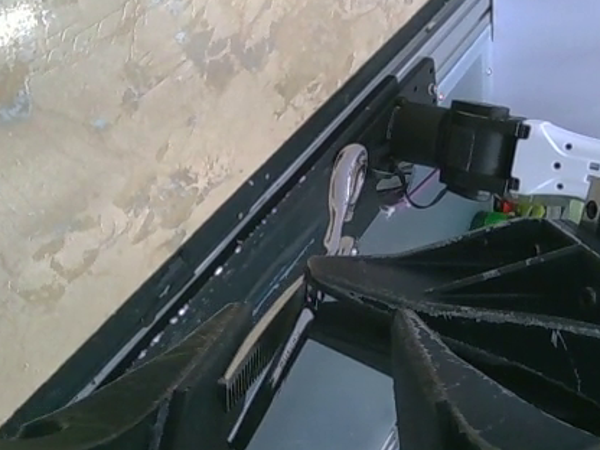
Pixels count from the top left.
In camera coordinates, pixel 114,130 has a depth of 33.2 cm.
The estimated distance from pixel 378,155 to pixel 157,289 is 28.2 cm.
Of pixel 48,123 and pixel 253,266, the one farther from the camera is pixel 253,266.
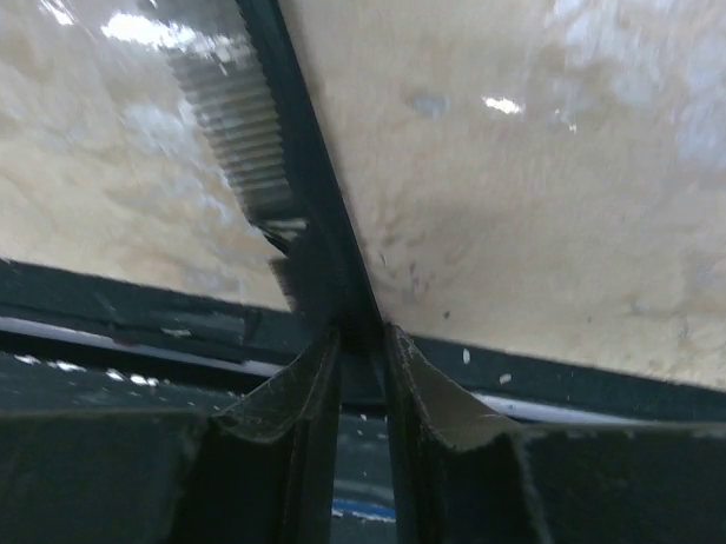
In camera coordinates, pixel 251,367 has a depth of 16.5 cm.
The estimated distance from pixel 352,435 to pixel 251,367 is 4.7 cm.
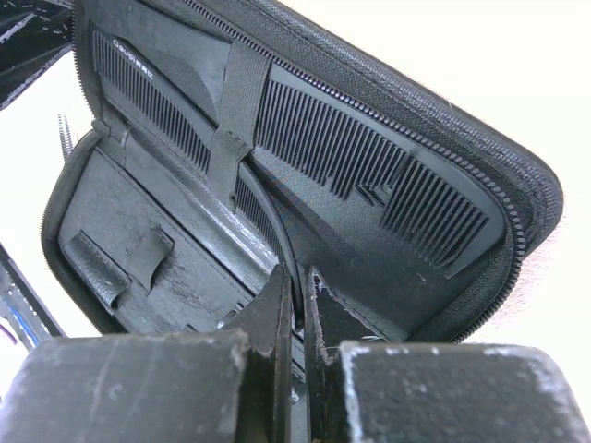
In camera coordinates, pixel 358,209 has a depth of 12.5 cm.
The estimated distance from pixel 511,368 to pixel 122,301 is 23.3 cm.
